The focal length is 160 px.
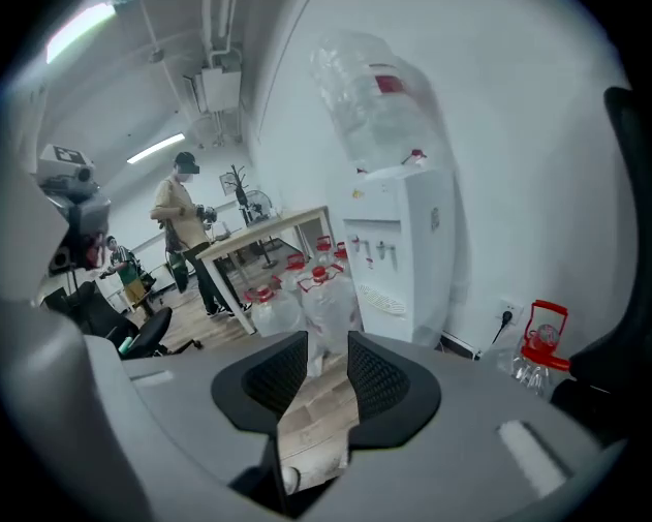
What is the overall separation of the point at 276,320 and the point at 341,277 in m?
0.371

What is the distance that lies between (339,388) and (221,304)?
136.5 cm

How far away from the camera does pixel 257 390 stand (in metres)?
0.064

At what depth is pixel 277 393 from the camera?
0.251 ft

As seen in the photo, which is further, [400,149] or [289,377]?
[400,149]

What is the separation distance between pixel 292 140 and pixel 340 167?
0.751 metres

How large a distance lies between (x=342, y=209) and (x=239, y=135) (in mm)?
4744

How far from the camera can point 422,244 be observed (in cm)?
35.4

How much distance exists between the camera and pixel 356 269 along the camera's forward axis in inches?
24.50

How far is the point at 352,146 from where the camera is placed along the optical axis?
0.407 metres

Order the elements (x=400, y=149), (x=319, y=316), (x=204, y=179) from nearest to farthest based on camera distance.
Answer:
(x=400, y=149), (x=319, y=316), (x=204, y=179)

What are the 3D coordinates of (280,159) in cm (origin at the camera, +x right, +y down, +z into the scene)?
(-54.8, -121.4, 164.3)

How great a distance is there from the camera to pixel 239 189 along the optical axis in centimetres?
207.9

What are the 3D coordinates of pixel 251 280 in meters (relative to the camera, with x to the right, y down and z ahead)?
(-1.132, 0.302, 2.247)

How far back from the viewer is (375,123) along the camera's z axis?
1.027 ft

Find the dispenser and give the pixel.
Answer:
[403, 257]

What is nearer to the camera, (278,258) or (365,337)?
(365,337)

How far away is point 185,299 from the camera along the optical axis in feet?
7.168

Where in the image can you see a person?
[182, 220]
